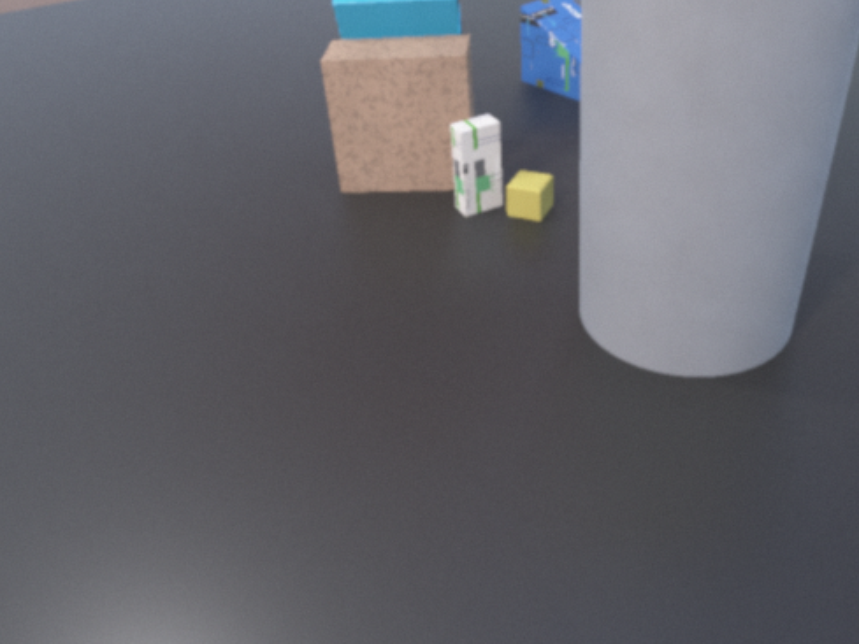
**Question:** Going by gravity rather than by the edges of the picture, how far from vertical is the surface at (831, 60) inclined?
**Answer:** About 1°

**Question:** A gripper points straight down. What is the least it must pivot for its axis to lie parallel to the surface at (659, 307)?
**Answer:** About 1°

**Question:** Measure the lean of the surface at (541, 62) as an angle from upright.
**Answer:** About 0°

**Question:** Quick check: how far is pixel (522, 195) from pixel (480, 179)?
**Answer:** About 29 mm

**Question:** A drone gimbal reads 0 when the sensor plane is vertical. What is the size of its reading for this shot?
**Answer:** About 37°

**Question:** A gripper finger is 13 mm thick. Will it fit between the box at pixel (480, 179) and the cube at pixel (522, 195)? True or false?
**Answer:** False

